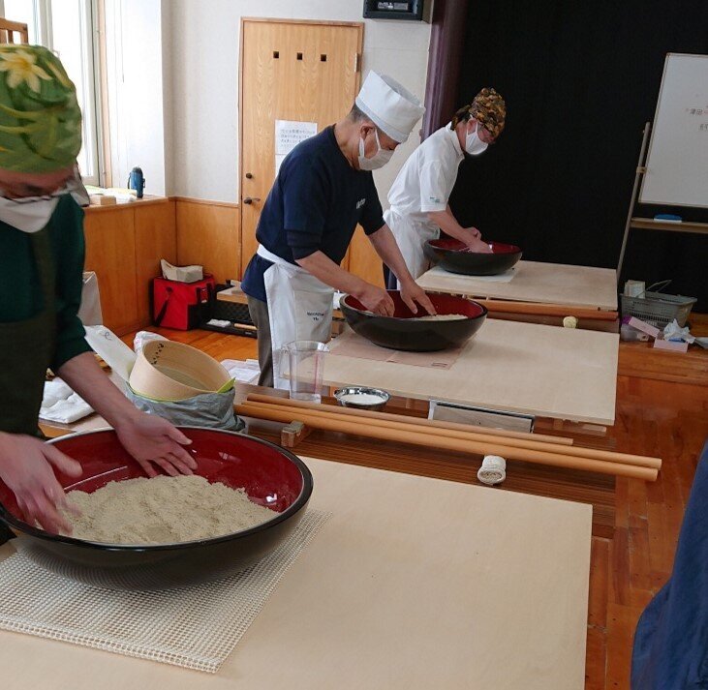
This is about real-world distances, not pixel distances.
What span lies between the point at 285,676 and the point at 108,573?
0.72 feet

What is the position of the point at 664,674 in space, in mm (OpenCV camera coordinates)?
(232, 245, 528)

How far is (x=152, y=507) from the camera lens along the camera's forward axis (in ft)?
3.05

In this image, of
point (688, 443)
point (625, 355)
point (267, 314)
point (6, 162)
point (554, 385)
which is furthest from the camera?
point (625, 355)

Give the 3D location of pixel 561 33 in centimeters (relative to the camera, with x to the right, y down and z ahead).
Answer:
(147, -221, 502)

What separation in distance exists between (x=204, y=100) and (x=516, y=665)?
5.06 metres

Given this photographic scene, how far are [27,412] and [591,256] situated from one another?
4.93 m

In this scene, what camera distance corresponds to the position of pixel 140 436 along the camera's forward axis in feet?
3.40

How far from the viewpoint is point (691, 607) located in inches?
20.9

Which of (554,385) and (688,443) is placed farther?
(688,443)

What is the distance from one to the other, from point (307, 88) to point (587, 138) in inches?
81.7

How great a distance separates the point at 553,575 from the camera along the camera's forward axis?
91 centimetres

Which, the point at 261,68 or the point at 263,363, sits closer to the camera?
the point at 263,363

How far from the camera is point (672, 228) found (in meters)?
4.71

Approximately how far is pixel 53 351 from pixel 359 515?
55 centimetres

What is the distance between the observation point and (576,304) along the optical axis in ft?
9.21

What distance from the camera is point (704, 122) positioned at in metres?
4.79

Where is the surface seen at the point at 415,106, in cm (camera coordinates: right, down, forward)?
(19, -73, 217)

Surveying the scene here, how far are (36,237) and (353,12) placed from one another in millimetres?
4232

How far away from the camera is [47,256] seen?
1.05 m

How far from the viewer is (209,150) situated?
526 centimetres

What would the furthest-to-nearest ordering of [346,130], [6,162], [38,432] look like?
[346,130]
[38,432]
[6,162]

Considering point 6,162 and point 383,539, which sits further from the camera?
point 383,539
